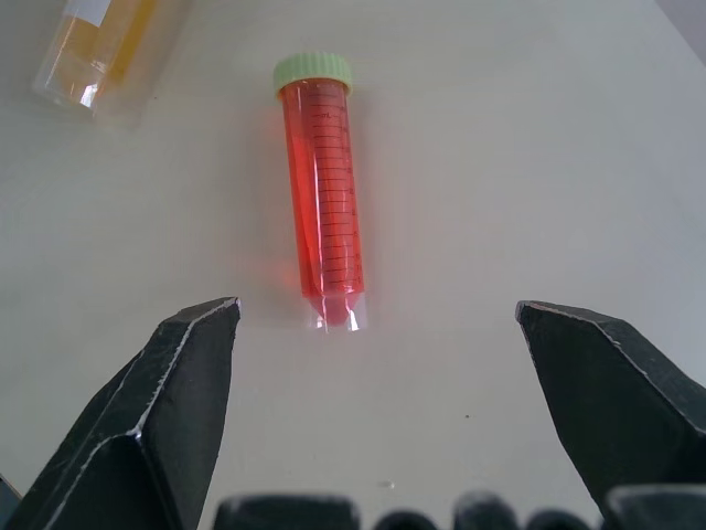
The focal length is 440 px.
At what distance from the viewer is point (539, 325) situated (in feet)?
0.309

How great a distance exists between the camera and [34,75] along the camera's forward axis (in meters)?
0.193

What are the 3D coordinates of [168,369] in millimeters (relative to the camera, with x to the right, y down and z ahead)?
(-27, 16, 66)

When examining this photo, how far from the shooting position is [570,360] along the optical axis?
82mm

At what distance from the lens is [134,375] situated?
65mm

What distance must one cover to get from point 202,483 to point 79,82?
196mm

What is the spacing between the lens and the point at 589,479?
0.251 feet

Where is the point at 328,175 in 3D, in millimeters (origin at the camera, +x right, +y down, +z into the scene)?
(-8, -38, 187)

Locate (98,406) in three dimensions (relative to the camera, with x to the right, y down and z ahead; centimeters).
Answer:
(-3.5, 2.0, 6.1)

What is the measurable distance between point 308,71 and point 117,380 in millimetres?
155

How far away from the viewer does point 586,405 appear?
0.253 ft

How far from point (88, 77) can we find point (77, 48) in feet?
0.040

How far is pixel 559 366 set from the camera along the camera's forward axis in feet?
0.282

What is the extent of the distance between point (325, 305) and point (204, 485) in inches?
4.65

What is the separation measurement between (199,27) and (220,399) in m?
0.190

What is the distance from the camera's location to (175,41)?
0.204m

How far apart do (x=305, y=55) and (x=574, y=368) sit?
16.2cm

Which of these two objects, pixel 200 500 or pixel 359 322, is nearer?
pixel 200 500

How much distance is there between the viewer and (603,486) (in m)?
0.073

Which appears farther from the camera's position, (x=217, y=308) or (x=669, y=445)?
(x=217, y=308)

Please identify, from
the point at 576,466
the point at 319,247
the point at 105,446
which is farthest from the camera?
the point at 319,247

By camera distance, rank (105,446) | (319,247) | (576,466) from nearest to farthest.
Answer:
(105,446), (576,466), (319,247)

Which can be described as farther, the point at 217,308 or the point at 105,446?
the point at 217,308
